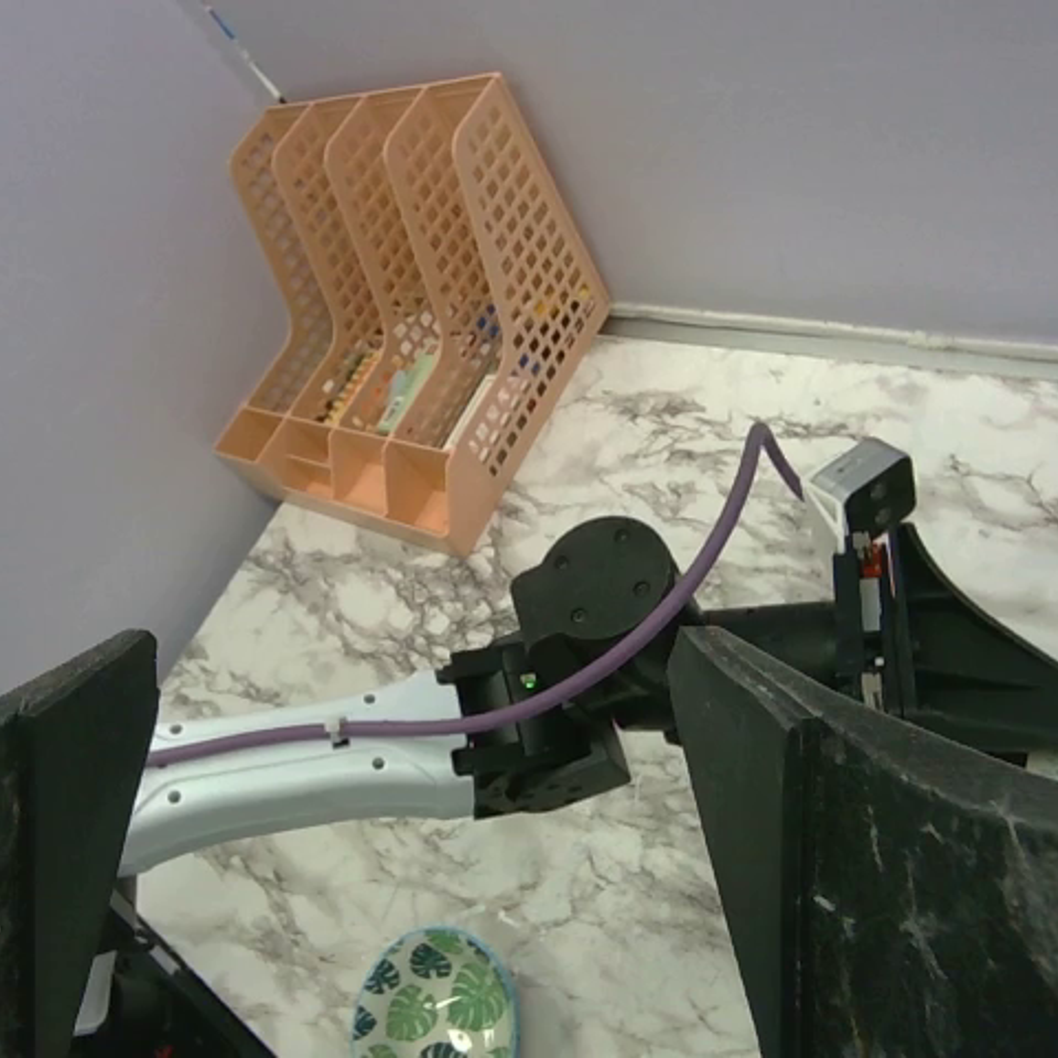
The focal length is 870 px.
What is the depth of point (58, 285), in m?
0.806
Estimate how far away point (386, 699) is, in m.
0.412
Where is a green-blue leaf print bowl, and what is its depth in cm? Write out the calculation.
Position in the image: (437, 997)
Endpoints: (360, 991), (514, 991)
Size in the image = 514 − 360 = 154 px
Actual size ≈ 10.8 cm
Depth = focal length × actual size / size in the image = 870 × 10.8 / 154 = 61.0 cm
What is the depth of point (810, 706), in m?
0.103
